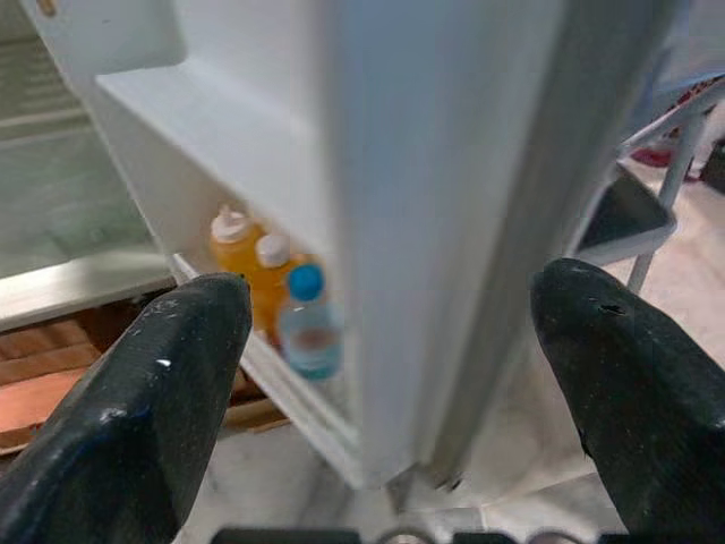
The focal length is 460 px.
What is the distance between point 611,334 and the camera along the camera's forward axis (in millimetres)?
73

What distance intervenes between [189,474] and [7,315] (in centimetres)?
78.6

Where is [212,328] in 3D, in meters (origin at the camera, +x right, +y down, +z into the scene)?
(-0.027, 0.010, 0.079)

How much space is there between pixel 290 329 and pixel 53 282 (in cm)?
50.8

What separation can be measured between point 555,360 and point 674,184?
0.69 metres

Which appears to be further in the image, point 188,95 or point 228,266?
point 228,266

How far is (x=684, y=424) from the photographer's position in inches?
2.32

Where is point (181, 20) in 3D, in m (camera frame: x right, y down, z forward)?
(-0.147, -0.199, 0.360)

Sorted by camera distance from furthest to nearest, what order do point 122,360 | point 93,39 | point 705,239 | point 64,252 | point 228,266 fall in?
point 705,239 > point 64,252 > point 228,266 > point 93,39 > point 122,360

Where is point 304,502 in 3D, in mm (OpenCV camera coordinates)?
(-106, 384, 765)

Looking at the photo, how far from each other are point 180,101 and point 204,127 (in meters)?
0.04

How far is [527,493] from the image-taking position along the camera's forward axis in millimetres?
768

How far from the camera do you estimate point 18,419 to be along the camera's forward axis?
770mm

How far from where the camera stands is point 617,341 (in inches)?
2.80

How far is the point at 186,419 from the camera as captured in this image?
69mm

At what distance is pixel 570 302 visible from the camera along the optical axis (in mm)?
85

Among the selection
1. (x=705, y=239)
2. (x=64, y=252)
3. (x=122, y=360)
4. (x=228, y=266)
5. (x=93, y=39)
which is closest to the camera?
(x=122, y=360)

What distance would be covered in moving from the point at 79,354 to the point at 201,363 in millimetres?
844

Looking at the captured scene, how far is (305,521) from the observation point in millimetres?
747

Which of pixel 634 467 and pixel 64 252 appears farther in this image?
pixel 64 252

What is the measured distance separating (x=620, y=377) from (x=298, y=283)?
1.178 feet

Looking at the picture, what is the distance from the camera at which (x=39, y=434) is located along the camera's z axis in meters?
0.06

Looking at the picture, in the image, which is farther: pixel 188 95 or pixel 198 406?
pixel 188 95
